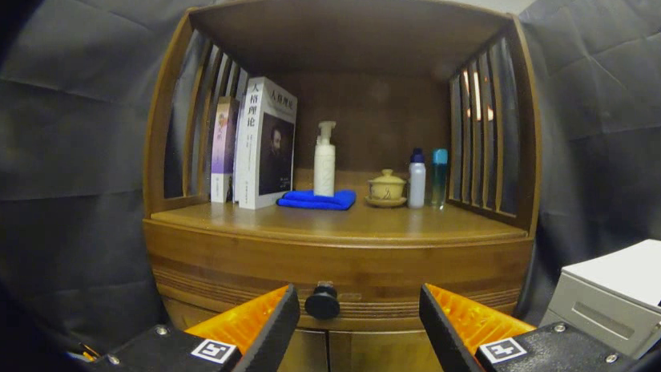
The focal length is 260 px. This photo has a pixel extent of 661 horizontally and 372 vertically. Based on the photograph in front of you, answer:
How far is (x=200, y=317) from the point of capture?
1.005 ft

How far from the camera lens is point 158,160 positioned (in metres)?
0.33

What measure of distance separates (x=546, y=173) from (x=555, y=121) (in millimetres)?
283

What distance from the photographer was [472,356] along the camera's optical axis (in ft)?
0.21

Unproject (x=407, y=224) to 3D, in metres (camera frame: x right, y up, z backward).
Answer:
(0.112, -0.065, -0.370)

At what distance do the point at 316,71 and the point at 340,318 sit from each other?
0.64 m

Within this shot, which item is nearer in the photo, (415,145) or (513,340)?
(513,340)

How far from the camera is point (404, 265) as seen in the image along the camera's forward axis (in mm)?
273

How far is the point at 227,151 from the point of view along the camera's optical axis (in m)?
0.50

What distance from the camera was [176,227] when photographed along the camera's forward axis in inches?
11.81

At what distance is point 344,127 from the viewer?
65.0cm

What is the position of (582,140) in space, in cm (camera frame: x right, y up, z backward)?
(101.2, 20.4, -67.3)

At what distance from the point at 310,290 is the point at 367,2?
46.9cm

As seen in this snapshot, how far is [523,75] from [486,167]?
0.667 ft

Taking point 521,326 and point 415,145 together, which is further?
point 415,145

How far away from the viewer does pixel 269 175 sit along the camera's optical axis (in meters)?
0.51

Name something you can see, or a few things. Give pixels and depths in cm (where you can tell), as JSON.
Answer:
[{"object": "pump bottle", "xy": [324, 159], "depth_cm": 55.3}, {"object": "worktop", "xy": [352, 218]}, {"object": "closed drawer", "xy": [336, 275], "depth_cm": 28.0}, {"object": "lidded cup", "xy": [387, 186], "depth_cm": 51.9}, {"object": "blue cloth", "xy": [319, 200], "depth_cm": 50.1}]

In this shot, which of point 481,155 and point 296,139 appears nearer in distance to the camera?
point 481,155
